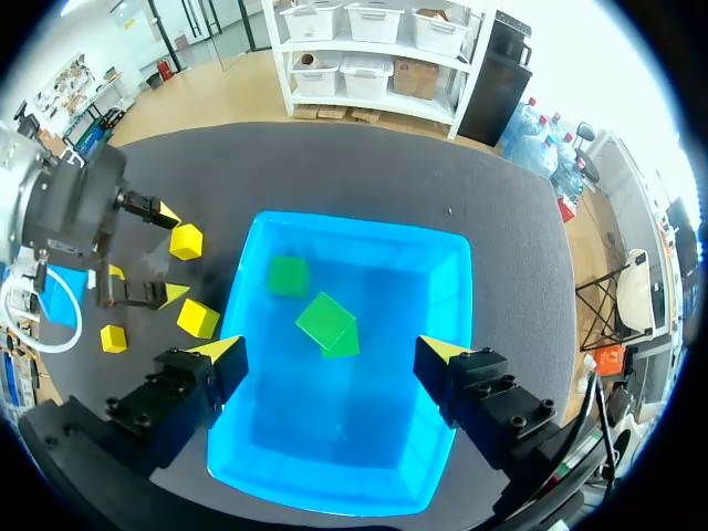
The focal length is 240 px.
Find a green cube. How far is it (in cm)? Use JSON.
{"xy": [325, 321], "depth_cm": 14.9}
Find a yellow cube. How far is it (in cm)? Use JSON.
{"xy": [197, 320], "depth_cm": 18.8}
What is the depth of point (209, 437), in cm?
11.5
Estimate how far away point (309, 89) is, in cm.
116.9
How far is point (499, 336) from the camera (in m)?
0.195
